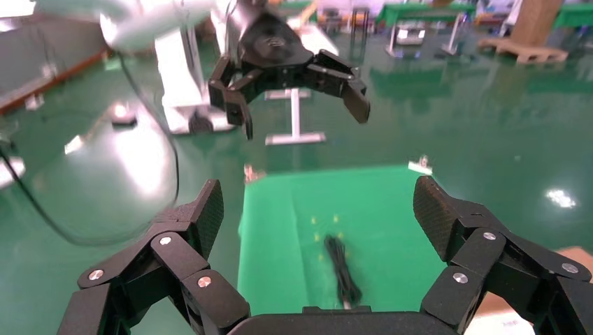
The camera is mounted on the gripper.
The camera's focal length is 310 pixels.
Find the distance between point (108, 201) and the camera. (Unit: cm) about 91.1 cm
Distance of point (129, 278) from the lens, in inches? about 3.5 in
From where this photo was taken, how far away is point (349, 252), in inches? about 27.7 in
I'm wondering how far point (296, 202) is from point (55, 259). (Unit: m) about 0.606 m
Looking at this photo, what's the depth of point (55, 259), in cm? about 73.0 cm
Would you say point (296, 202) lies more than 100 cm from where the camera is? no
